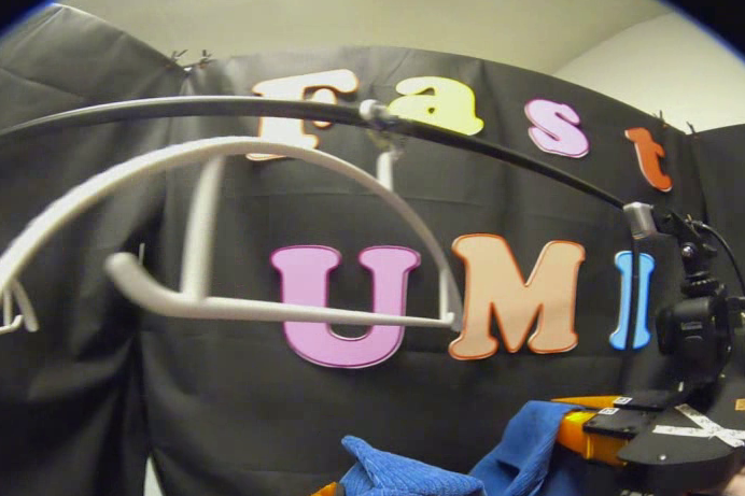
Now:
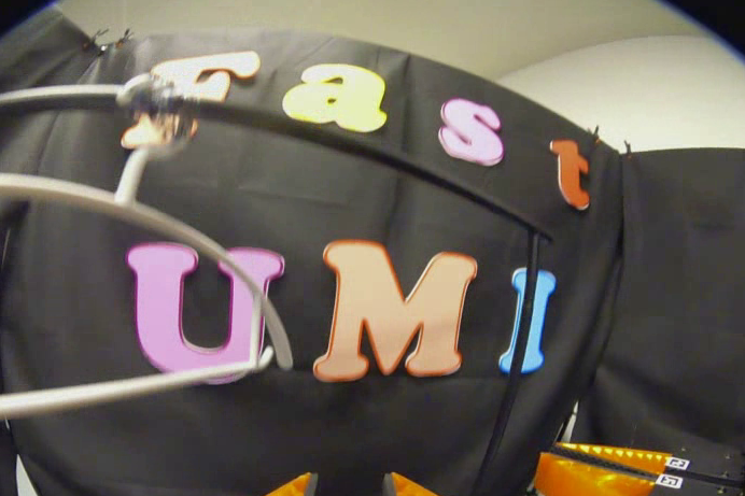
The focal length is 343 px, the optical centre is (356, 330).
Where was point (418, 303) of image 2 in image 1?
[536, 287]
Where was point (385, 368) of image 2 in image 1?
[512, 347]
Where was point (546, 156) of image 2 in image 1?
[625, 144]
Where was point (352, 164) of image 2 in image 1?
[465, 167]
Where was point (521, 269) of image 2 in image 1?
[623, 252]
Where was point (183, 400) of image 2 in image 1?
[324, 386]
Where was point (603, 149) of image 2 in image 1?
[671, 131]
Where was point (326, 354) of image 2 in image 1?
[460, 336]
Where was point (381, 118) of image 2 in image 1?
[479, 124]
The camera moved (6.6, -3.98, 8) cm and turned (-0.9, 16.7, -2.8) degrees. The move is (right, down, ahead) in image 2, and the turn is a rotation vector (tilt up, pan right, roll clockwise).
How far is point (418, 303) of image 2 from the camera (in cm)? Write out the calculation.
Same point in image 1: (536, 287)
Lens distortion: too large to triangulate
Depth ≈ 65.2 cm
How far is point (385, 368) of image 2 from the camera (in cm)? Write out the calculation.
Same point in image 1: (512, 347)
Lens distortion: too large to triangulate
Depth ≈ 65.9 cm
